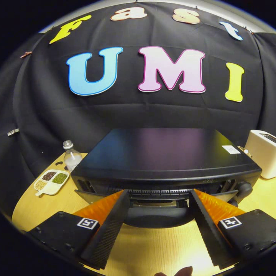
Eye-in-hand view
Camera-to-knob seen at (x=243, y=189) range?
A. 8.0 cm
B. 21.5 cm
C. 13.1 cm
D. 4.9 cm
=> C
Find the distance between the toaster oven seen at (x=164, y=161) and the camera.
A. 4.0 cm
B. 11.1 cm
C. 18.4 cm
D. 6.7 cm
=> C
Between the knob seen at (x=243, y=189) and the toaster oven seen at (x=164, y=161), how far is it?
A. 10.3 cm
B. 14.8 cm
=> B
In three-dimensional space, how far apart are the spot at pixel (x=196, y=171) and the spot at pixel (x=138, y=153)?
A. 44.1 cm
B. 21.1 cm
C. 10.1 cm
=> C
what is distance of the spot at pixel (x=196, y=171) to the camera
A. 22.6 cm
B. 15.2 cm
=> B
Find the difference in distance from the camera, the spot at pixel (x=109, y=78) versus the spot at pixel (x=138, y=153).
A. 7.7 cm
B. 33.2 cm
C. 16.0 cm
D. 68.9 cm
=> B
